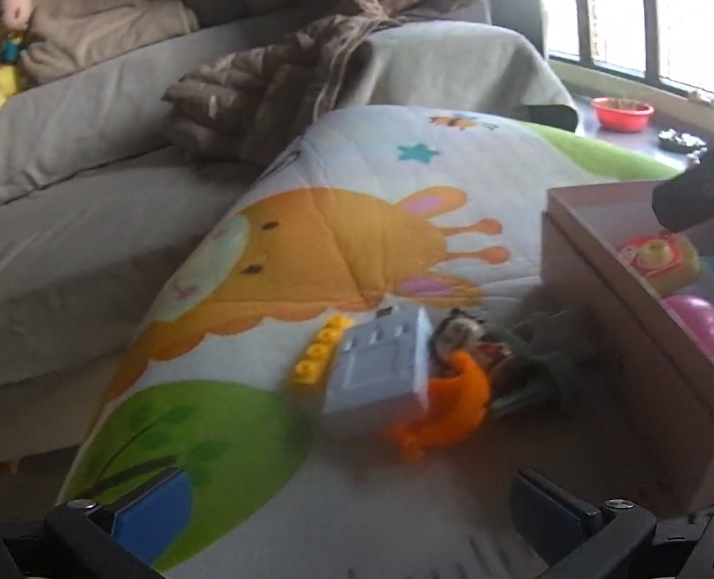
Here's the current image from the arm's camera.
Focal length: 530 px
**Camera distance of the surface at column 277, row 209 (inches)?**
18.5 in.

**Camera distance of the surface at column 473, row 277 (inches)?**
14.5 in.

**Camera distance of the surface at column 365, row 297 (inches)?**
14.4 in.

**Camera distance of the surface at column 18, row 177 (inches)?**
47.5 in.

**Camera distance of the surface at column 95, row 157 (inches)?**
48.5 in.

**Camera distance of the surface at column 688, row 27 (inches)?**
88.7 in.

